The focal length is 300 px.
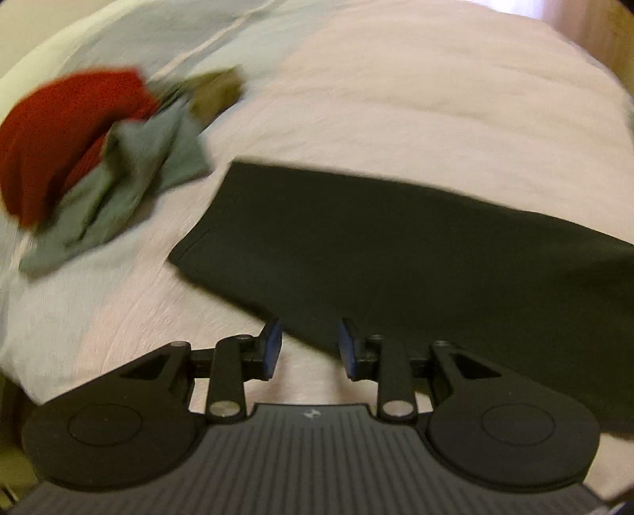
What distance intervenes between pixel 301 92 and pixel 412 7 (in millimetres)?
690

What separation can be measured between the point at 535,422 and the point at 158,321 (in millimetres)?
248

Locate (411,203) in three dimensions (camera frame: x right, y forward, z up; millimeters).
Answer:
(86, 246, 41)

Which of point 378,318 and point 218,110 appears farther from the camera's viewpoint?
point 218,110

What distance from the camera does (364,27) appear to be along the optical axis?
52.8 centimetres

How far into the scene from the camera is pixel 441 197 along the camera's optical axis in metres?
0.245

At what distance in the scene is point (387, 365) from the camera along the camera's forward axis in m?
0.082

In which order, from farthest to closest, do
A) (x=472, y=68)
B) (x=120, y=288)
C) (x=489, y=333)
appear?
(x=472, y=68), (x=120, y=288), (x=489, y=333)

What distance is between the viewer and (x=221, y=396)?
0.215 feet

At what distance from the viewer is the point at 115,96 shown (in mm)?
287

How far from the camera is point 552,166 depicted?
272mm

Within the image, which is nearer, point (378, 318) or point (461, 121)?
point (378, 318)

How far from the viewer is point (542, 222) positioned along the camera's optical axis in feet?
0.686

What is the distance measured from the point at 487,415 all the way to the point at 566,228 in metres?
0.250

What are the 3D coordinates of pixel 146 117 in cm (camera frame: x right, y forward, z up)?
(-21.3, 30.9, 17.0)

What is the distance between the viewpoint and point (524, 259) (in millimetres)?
202

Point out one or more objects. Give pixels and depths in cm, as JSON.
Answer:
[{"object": "bed", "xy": [436, 99], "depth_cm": 34.9}]

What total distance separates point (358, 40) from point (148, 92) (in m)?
0.408
